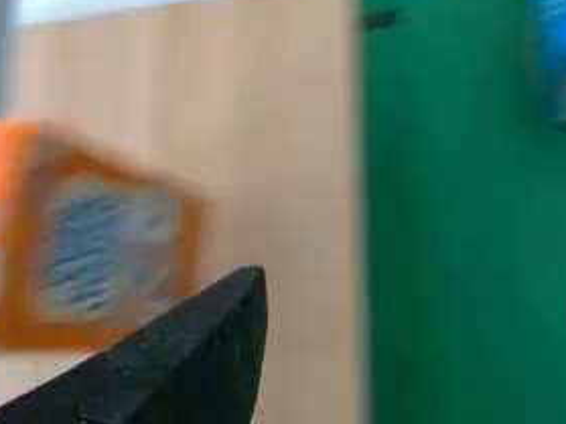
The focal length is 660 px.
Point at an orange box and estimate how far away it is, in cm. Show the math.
Location: (45, 238)
Endpoints: (34, 122), (34, 349)
Apparent span = 349 - 122 = 227 px
Physical span ≈ 7.4 cm
Distance from the camera = focal length * physical span / apparent span = 660 * 7.4 / 227 = 21.5 cm
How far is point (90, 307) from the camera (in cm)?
23.6
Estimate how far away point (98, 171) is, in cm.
23.7
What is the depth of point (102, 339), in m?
0.245
